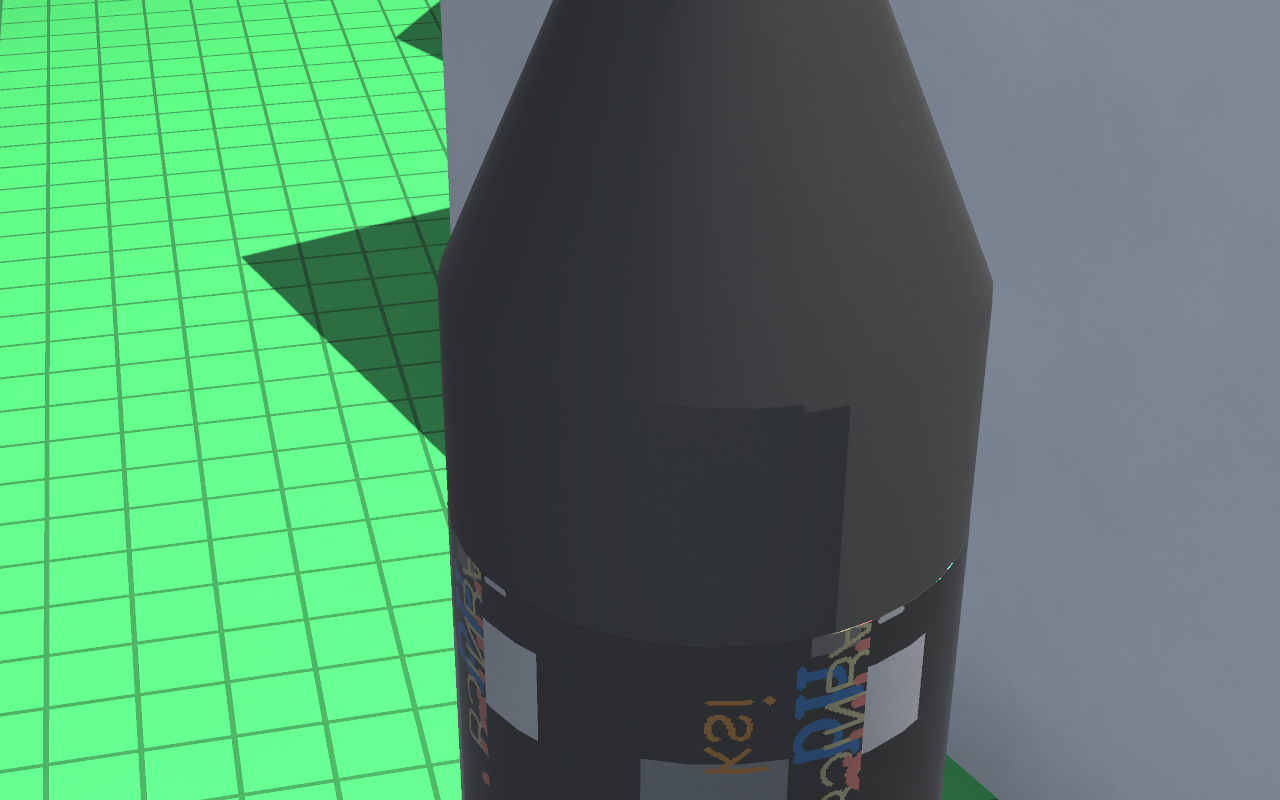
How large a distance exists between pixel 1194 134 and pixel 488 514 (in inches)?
6.26

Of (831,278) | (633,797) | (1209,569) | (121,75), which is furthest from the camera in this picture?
(121,75)

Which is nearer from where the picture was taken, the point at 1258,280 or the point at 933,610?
the point at 933,610

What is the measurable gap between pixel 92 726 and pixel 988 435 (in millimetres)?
224

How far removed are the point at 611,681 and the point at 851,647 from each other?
3.2 cm

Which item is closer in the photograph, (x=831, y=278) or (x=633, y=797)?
(x=831, y=278)

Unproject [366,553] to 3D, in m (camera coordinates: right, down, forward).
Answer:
(-0.075, 0.042, 0.546)

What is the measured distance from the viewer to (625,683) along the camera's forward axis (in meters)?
0.266

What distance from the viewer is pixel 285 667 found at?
502mm

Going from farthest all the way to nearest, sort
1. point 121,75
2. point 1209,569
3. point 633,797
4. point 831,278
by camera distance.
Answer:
point 121,75
point 1209,569
point 633,797
point 831,278

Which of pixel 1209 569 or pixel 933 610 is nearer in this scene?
pixel 933 610

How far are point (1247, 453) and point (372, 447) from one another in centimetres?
29.9

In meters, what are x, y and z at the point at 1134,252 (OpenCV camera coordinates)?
(0.093, -0.028, 0.375)

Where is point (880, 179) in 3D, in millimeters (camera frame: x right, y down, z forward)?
(30, -27, 247)

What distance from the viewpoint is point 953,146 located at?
41.3 cm

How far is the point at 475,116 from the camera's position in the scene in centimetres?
60.6

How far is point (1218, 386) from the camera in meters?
0.365

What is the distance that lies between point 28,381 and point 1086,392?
0.363 metres

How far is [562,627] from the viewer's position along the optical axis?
0.873 feet

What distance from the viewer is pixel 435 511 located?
56.5 cm

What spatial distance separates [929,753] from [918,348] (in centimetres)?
7.2

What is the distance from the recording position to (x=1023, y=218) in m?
0.400

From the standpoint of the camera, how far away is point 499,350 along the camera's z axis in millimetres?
254
